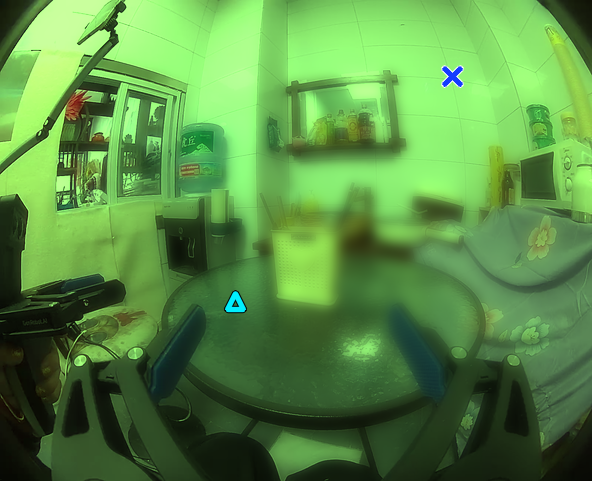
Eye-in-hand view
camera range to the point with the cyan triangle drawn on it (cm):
48.8
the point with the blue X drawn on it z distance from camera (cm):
95.6
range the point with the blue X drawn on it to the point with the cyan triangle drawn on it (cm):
178.5
